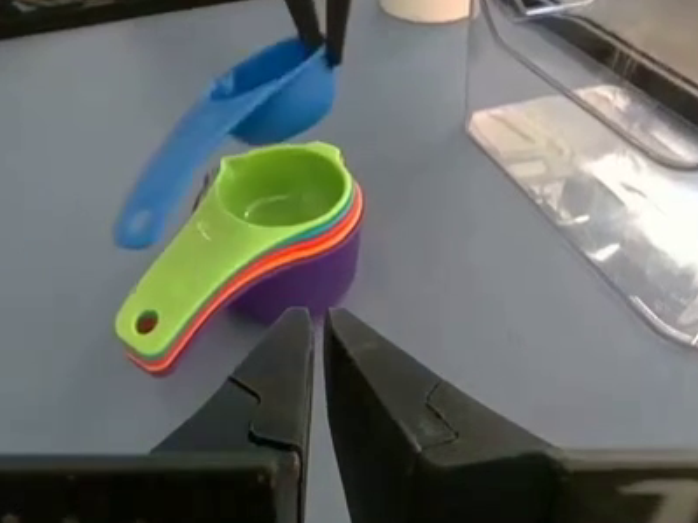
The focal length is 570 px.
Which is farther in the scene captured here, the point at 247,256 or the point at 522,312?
the point at 522,312

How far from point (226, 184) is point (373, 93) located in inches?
9.02

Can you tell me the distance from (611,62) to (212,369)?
1.278ft

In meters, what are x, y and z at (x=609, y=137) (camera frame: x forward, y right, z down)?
(0.424, 0.183, -0.088)

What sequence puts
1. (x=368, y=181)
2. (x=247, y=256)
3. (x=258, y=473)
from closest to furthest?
(x=258, y=473)
(x=247, y=256)
(x=368, y=181)

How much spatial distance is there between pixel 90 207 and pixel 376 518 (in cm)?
34.0

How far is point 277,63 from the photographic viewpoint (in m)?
0.24

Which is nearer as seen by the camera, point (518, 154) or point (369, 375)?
point (369, 375)

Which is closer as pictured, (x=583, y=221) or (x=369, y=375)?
(x=369, y=375)

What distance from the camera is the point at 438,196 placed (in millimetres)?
376

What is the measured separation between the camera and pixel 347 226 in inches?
10.79

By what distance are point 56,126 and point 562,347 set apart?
1.293 feet

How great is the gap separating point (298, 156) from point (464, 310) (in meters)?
0.12

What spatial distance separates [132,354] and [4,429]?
0.08 m

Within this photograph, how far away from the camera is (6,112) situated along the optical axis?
0.44m

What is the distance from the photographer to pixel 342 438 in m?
0.09

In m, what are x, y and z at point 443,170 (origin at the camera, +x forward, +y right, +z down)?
(0.396, 0.063, -0.062)

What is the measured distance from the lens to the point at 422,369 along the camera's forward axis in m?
0.08

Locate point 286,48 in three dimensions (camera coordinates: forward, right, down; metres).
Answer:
(0.244, -0.028, -0.093)

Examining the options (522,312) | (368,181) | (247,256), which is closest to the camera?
(247,256)

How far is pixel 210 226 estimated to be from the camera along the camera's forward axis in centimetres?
26.0

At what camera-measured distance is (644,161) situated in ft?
1.33

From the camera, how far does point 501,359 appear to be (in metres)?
0.29
